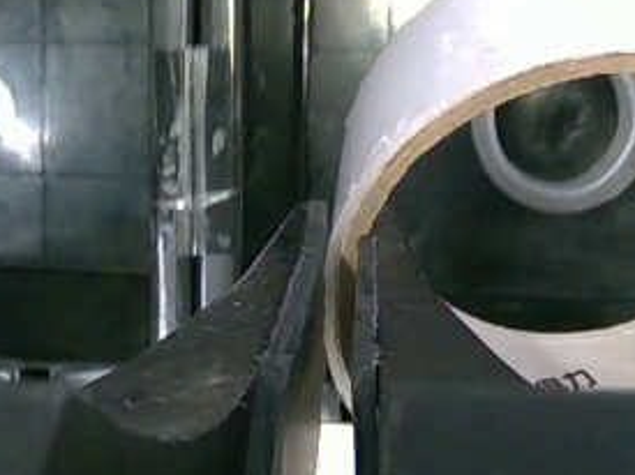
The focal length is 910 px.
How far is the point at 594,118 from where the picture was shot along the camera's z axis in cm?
25.1

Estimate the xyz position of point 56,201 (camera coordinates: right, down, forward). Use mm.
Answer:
(-78, -11, 279)

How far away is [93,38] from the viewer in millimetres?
268

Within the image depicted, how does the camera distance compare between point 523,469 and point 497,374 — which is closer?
point 523,469

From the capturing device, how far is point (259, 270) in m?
0.113

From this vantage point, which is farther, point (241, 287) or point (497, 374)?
point (241, 287)

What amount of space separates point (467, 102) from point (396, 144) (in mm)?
11

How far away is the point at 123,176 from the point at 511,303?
12.0 cm

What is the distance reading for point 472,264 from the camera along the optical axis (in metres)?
0.265

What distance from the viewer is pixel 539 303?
262mm

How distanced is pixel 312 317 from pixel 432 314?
0.013 metres

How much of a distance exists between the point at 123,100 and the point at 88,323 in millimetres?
71

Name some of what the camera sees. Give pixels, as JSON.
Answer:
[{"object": "clear ring", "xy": [564, 141]}]

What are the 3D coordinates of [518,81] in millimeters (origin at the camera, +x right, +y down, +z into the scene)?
(25, -20, 112)

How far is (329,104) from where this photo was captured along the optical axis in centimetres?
26.2

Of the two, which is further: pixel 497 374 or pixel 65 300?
pixel 65 300

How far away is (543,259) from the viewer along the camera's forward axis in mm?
262

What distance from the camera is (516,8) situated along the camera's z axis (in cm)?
12.2
